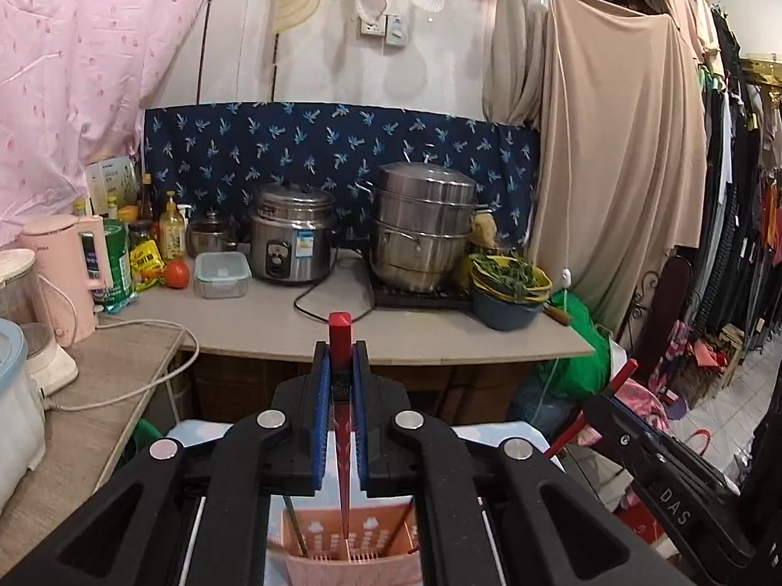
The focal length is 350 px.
To bring the steel pot at x=411, y=261 to the pink kettle at x=55, y=237, is the motion to the right or to the left in the image? Answer in JSON.
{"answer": "left"}
The pink kettle at x=55, y=237 is fixed. To meet it, should the steel pot at x=411, y=261 go farther from the camera or closer to the camera? Reply with one of those two words. Answer in JSON.
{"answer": "closer"}
